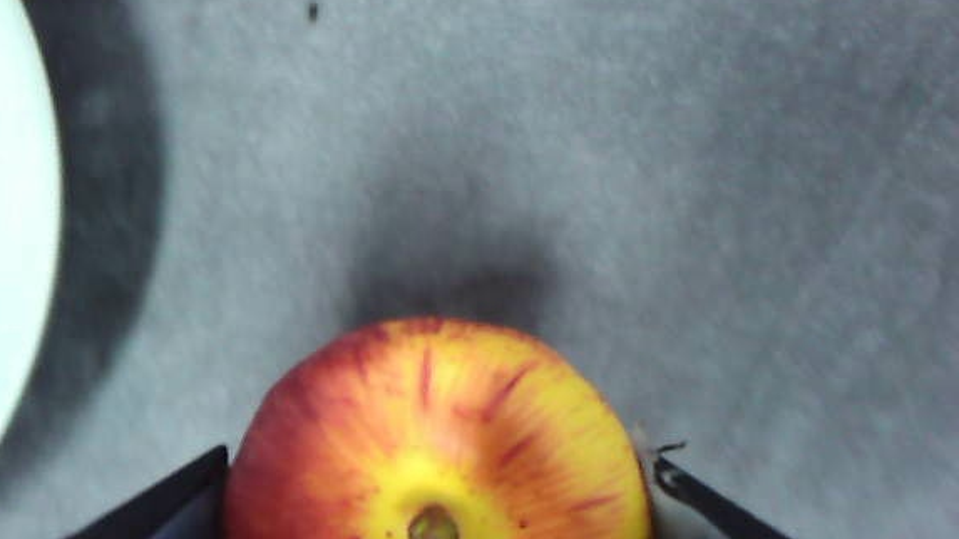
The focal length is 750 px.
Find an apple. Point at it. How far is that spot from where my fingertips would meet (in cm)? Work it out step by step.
Where the fingertips would meet: at (435, 467), depth: about 13.4 cm
Apple: at (435, 501), depth: about 10.5 cm
Forward = object depth - fingertip depth = 10.5 - 13.4 = -2.9 cm
Right of the fingertips: about 0.0 cm
Down from the fingertips: about -0.1 cm
Distance = sqrt(forward^2 + right^2 + down^2) = sqrt((-2.9)^2 + 0.0^2 + (-0.1)^2) = 2.9 cm
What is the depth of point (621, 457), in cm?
11.3
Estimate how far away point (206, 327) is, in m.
0.174
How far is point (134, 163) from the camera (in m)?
0.175
